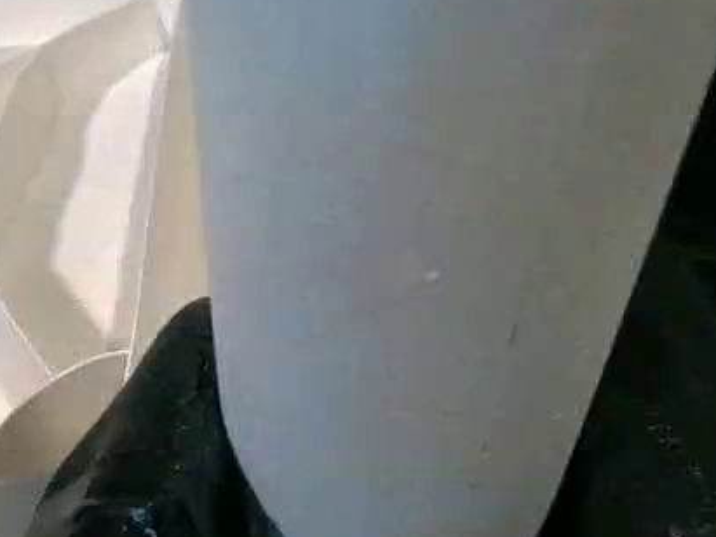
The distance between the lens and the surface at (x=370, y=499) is 62 millimetres.
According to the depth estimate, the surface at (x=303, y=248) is 52 millimetres from the camera.
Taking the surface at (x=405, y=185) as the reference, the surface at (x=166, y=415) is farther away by 20 millimetres.
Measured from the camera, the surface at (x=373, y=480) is 61 millimetres away.
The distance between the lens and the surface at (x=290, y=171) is 49 millimetres.
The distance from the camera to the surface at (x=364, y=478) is 61 millimetres.
